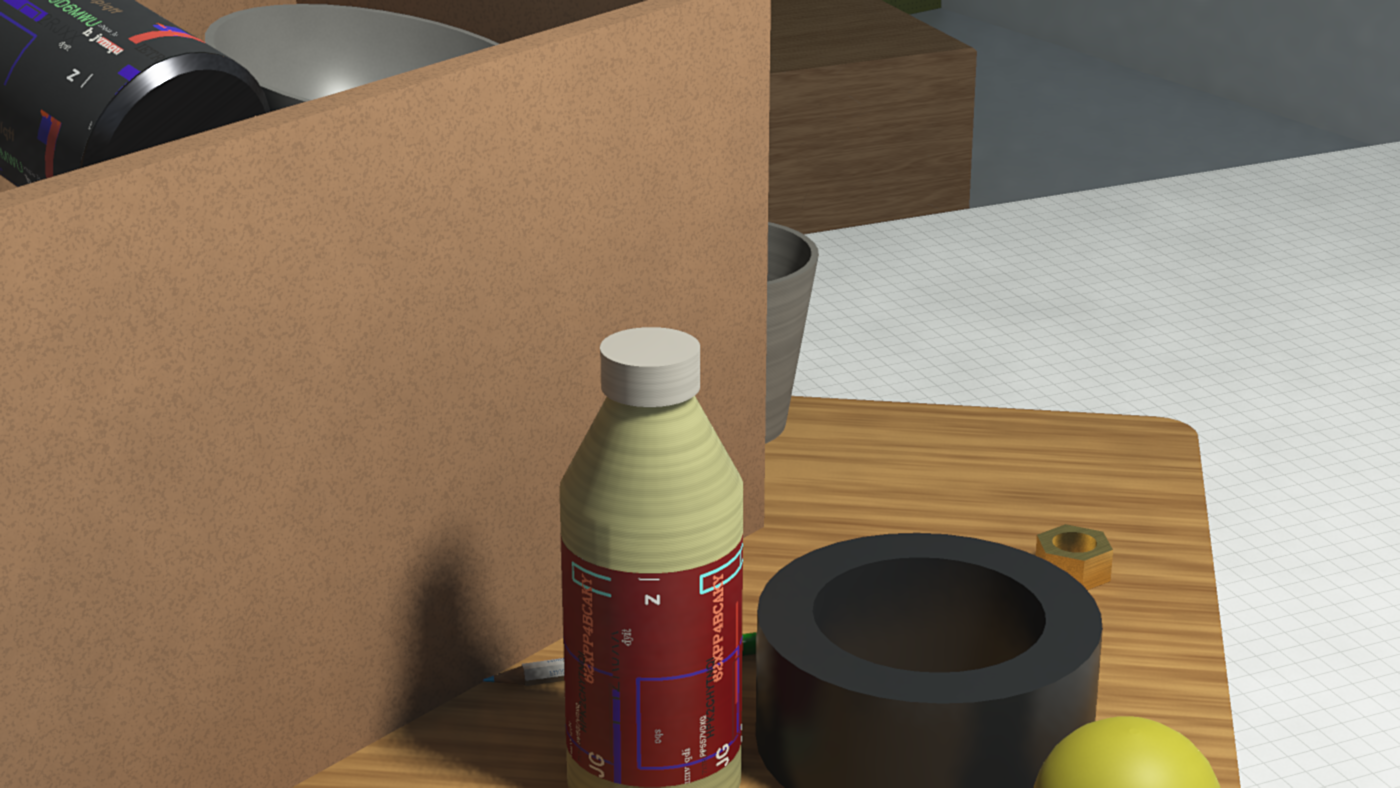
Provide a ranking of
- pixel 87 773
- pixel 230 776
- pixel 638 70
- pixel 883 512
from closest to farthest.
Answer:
pixel 87 773 < pixel 230 776 < pixel 638 70 < pixel 883 512

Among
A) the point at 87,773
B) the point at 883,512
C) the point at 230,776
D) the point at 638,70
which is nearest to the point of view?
the point at 87,773

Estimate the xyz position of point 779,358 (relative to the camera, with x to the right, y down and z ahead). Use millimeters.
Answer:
(33, -15, 989)

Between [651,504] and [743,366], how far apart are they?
198 mm

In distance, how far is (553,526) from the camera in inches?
33.08

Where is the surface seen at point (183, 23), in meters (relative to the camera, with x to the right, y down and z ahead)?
(-0.209, -0.150, 0.968)

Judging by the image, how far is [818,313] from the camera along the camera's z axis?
114.2cm

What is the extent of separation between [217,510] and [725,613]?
157 mm

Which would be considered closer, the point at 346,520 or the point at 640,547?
the point at 640,547

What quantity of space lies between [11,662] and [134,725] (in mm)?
54

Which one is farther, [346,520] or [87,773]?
[346,520]

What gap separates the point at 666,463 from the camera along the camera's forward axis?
71.1cm

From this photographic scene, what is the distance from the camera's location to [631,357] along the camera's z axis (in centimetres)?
70.9

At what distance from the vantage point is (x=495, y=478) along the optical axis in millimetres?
810

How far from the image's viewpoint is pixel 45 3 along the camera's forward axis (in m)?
0.780

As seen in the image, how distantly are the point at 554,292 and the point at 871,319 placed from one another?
0.353 metres

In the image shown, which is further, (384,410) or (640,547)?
(384,410)

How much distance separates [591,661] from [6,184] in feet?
1.122

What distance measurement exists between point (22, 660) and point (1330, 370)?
2.069 feet

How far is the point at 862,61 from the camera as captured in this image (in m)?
3.032

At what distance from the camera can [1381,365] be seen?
1.085m

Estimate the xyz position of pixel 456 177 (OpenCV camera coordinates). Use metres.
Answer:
(-0.077, -0.068, 0.756)

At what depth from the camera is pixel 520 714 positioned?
0.815 meters
